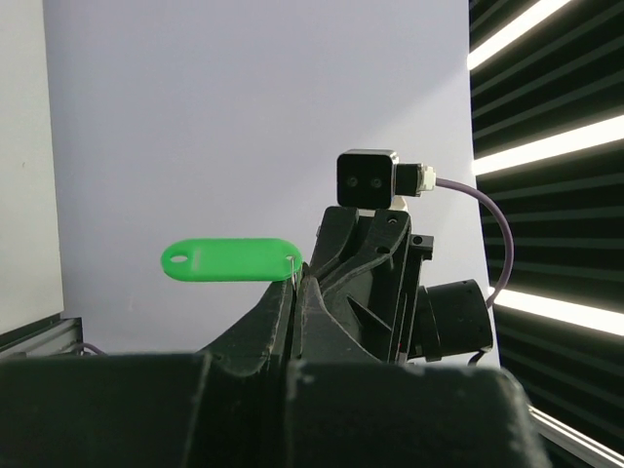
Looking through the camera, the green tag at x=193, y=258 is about 129 mm away.
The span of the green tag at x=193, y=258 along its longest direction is 47 mm.
